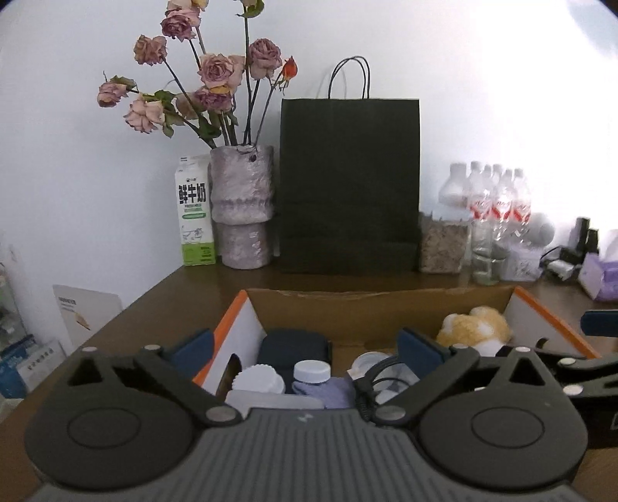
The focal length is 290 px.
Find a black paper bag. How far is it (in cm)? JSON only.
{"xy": [350, 185], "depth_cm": 49.1}
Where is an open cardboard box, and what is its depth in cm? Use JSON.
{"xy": [371, 297], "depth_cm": 30.0}
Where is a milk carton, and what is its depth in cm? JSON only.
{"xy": [195, 216], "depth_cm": 56.0}
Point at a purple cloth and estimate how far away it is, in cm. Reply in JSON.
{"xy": [340, 390], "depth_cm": 21.5}
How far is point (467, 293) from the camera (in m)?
0.292
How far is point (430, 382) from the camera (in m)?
0.069
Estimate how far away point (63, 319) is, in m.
0.869
